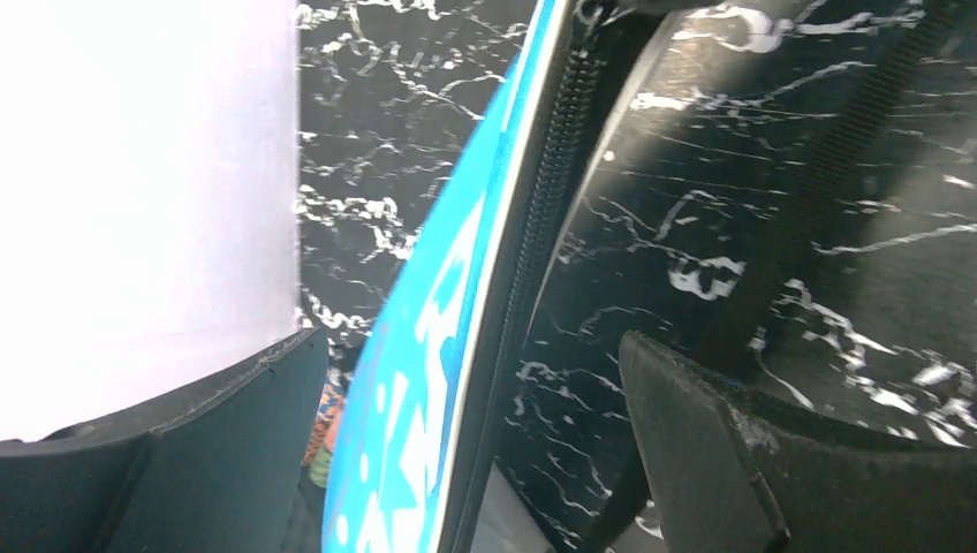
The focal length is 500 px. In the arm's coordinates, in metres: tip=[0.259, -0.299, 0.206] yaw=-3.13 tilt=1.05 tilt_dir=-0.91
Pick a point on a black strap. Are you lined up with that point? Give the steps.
Black strap: pixel (825, 179)
Going straight down, the gripper lands at: (718, 287)
Offset right in the picture ≈ 0.048 m
Offset up in the picture ≈ 0.057 m
Picture right, in the arm's axes = (cos(yaw), sin(yaw)) = (cos(-3.13), sin(-3.13)) = (-1.000, -0.012)
Picture up, in the arm's axes = (-sin(yaw), cos(yaw)) = (0.012, -1.000)
Move = offset right × picture right + offset up × picture up = 0.048 × (-1.000, -0.012) + 0.057 × (0.012, -1.000) = (-0.047, -0.058) m
Target = tip + move = (0.259, -0.299) + (-0.047, -0.058) = (0.212, -0.357) m
Length of the move = √((-0.047)² + (-0.058)²) = 0.075 m
Lined up (within 0.02 m)? 0.075 ≥ 0.02, so no
